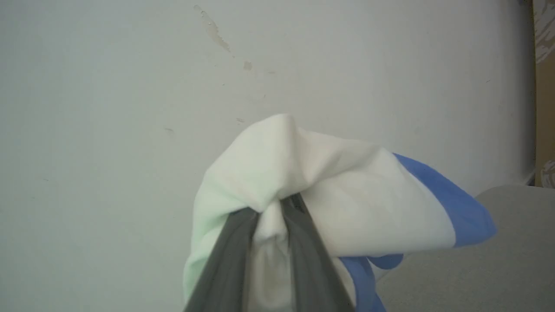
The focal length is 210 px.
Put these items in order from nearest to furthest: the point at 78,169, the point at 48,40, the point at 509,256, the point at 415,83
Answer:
the point at 48,40, the point at 78,169, the point at 509,256, the point at 415,83

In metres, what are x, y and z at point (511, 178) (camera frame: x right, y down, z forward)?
(0.942, 0.110, 0.817)

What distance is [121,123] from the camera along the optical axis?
0.340 meters

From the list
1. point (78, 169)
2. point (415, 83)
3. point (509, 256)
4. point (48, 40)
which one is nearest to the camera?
point (48, 40)

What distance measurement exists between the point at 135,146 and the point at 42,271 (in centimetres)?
24.5

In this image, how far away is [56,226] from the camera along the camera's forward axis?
0.318m

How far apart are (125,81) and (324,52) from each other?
0.376 metres

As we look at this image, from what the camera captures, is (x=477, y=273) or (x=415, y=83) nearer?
(x=477, y=273)

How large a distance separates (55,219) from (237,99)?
349 mm

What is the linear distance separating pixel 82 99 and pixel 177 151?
0.153m

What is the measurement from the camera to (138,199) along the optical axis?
357 mm

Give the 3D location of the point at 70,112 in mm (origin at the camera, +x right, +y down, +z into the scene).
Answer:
(-302, -57, 302)

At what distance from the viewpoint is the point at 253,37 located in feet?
1.317

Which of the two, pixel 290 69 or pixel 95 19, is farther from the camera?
pixel 290 69

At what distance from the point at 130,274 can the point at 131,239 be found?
64mm

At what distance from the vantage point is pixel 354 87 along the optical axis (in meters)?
0.492

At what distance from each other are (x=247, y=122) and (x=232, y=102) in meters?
0.045

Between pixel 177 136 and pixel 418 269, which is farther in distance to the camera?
pixel 418 269

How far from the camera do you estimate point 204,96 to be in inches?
15.00

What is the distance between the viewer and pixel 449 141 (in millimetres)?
639

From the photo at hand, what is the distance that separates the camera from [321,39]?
17.74 inches

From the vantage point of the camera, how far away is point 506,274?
34.3cm

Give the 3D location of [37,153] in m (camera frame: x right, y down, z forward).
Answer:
(-0.356, 0.003, 0.301)
